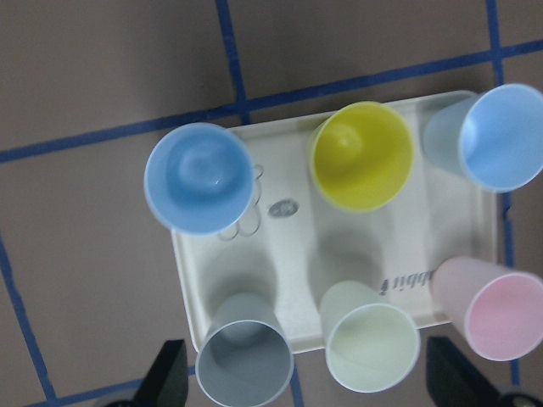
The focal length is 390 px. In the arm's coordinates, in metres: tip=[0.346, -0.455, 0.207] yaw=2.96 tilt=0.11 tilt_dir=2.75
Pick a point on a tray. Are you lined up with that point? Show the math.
Tray: at (293, 245)
Spot straight below the gripper: (264, 235)
Error right in the picture ~ 0.027 m
Error up in the picture ~ -0.011 m
Picture right, in the arm's axes = (cos(yaw), sin(yaw)) = (cos(2.96), sin(2.96)) = (-0.984, 0.181)
Picture up, in the arm's axes = (-sin(yaw), cos(yaw)) = (-0.181, -0.984)
Move = error right * picture right + error up * picture up = 0.027 * (-0.984, 0.181) + (-0.011) * (-0.181, -0.984) = (-0.025, 0.016) m
Goal = tip + move = (0.346, -0.455) + (-0.025, 0.016) = (0.321, -0.439) m
Length of the move = sqrt((-0.025)**2 + 0.016**2) = 0.030 m
Lined up (within 0.02 m)? 0.030 >= 0.02, so no
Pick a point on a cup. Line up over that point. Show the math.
Cup: at (493, 301)
Spot straight below the gripper: (264, 235)
Error right in the picture ~ 0.202 m
Error up in the picture ~ -0.059 m
Picture right, in the arm's axes = (cos(yaw), sin(yaw)) = (cos(2.96), sin(2.96)) = (-0.984, 0.181)
Picture up, in the arm's axes = (-sin(yaw), cos(yaw)) = (-0.181, -0.984)
Move = error right * picture right + error up * picture up = 0.202 * (-0.984, 0.181) + (-0.059) * (-0.181, -0.984) = (-0.188, 0.095) m
Goal = tip + move = (0.346, -0.455) + (-0.188, 0.095) = (0.158, -0.360) m
Length of the move = sqrt((-0.188)**2 + 0.095**2) = 0.211 m
Lined up before moving (within 0.02 m)? 0.211 >= 0.02, so no
